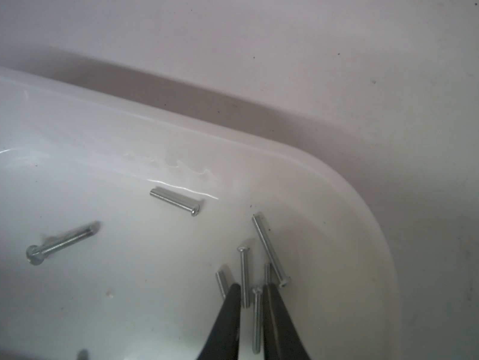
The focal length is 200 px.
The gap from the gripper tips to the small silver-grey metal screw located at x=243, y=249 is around 0.035 m.
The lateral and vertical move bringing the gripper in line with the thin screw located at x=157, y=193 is 0.062 m left and 0.021 m up.
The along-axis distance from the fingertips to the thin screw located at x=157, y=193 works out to 0.051 m.
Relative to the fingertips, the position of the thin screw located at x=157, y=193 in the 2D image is higher.
